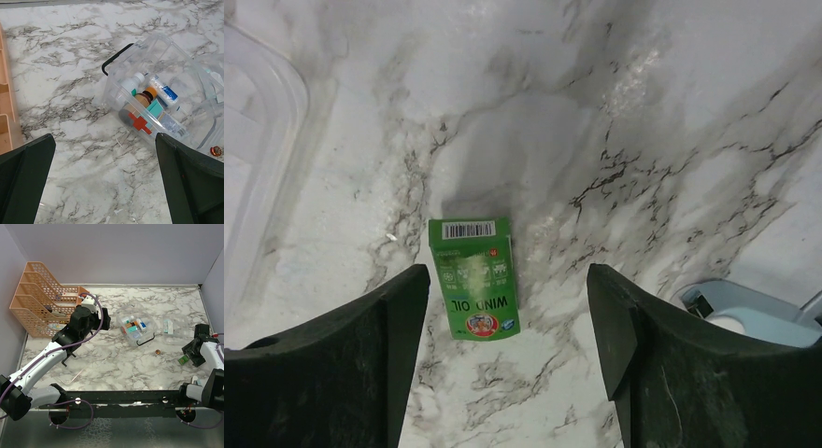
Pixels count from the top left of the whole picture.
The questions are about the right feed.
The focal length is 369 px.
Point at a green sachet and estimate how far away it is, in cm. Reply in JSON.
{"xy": [474, 278], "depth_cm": 15.8}
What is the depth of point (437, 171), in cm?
16.0
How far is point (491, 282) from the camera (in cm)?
16.0
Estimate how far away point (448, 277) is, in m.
0.158
